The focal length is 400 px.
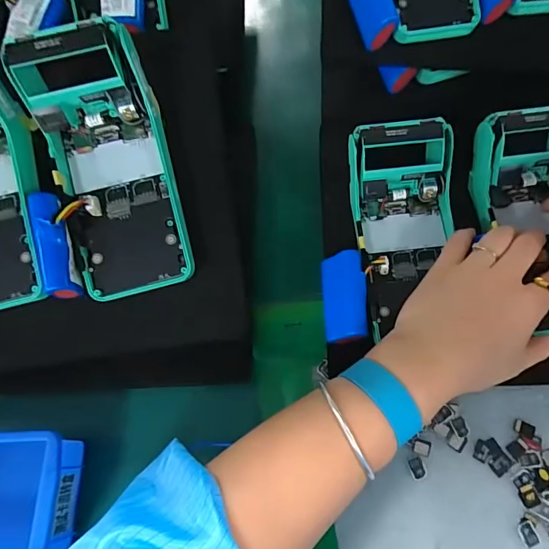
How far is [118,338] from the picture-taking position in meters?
0.36

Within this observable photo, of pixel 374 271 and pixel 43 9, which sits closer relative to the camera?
pixel 374 271

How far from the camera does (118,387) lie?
35.6 cm

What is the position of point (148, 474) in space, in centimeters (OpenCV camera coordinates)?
(-6.6, 10.5, 21.1)

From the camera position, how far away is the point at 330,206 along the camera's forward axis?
0.36 metres

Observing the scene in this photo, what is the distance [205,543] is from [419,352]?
15.7cm

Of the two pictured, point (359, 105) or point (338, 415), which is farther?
point (359, 105)

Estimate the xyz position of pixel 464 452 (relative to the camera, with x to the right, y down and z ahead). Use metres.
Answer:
(0.144, 0.135, 0.287)

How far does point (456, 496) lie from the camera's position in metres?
0.28

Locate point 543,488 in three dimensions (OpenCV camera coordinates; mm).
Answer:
(195, 156, 269)

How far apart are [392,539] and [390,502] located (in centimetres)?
2.4

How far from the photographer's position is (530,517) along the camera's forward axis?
26.3 centimetres

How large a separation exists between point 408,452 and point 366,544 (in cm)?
7.0

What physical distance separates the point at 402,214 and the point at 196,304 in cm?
20.2

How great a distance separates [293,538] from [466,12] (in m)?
0.42

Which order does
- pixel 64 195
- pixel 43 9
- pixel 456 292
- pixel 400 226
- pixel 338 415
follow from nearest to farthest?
1. pixel 338 415
2. pixel 456 292
3. pixel 64 195
4. pixel 400 226
5. pixel 43 9

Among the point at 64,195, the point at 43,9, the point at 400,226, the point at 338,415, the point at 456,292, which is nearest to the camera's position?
the point at 338,415

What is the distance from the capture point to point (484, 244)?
0.902ft

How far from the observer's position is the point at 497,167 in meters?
0.30

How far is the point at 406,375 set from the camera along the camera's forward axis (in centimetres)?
23.8

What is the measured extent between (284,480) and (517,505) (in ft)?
0.62

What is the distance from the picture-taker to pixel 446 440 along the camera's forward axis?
291 mm
